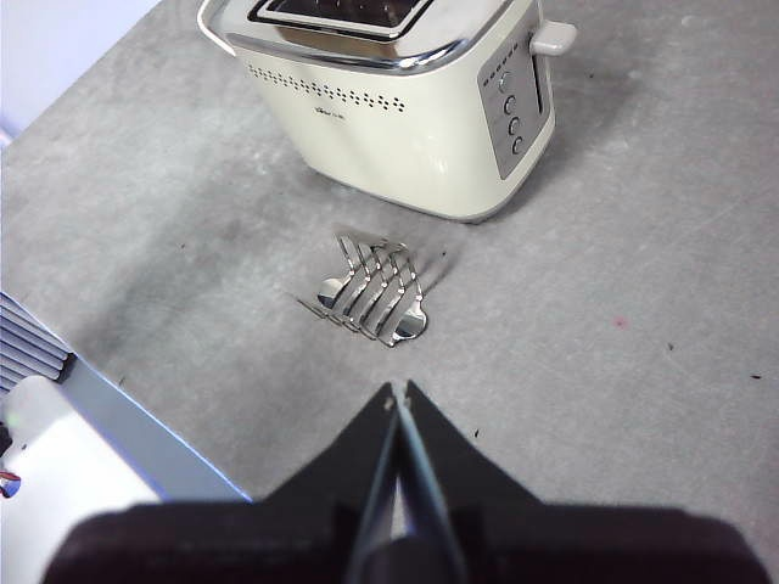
> if the hand moves 18 cm straight ahead, does it still fall short of the rack at pixel (371, 292)
Reply YES or NO.
YES
> What is the lateral distance, with direction, from the gripper tips to the rack at pixel (371, 292)?
That's 2.5 cm to the left.
